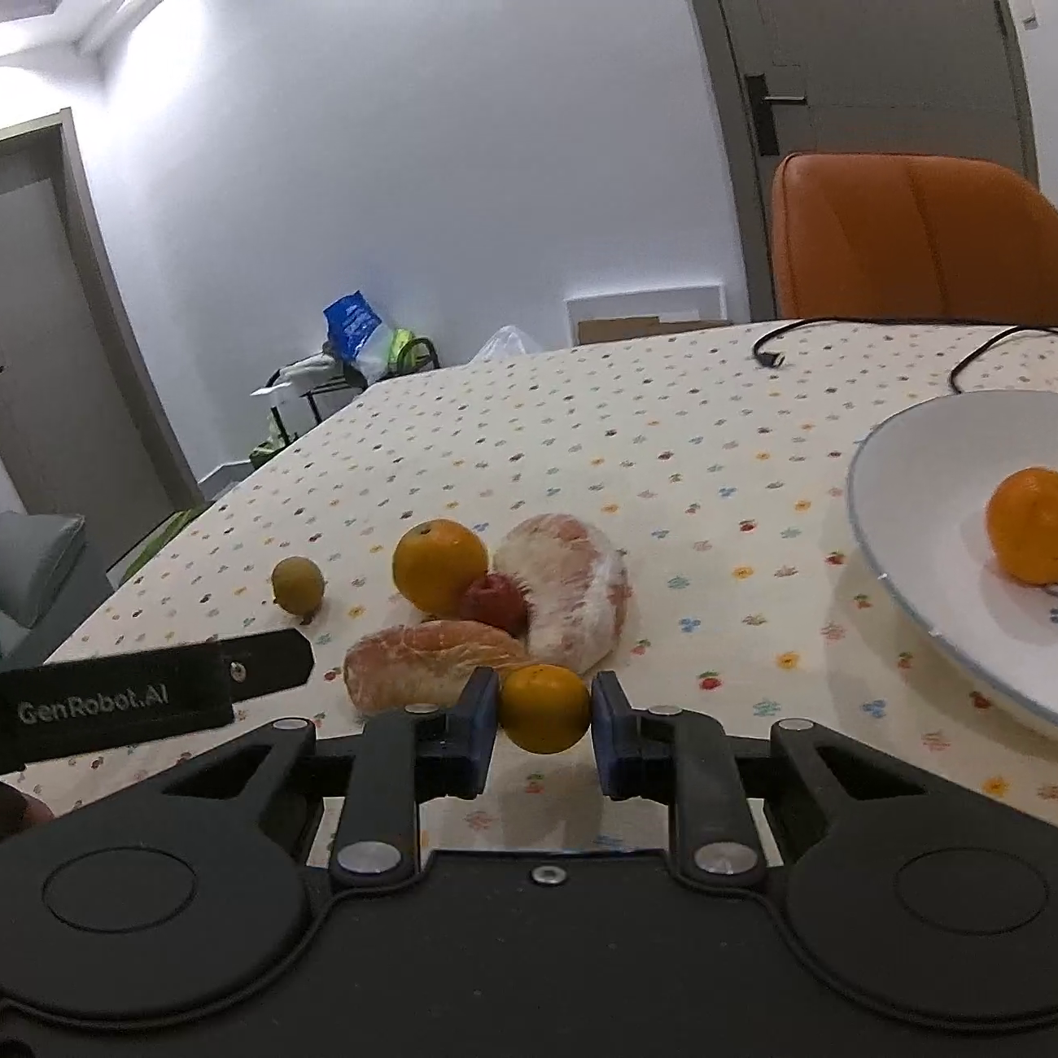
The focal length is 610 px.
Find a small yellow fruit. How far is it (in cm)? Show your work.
Pixel: (542, 699)
Opposite edges: (544, 664), (544, 754)
Size in the image = 754 - 664 = 90 px
Real size ~ 1.9 cm
Depth = focal length * real size / size in the image = 610 * 1.9 / 90 = 12.9 cm
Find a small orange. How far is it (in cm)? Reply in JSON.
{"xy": [1040, 516], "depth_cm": 15.2}
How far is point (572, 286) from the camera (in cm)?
165.4
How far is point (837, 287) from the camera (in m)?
0.481
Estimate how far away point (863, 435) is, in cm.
28.7
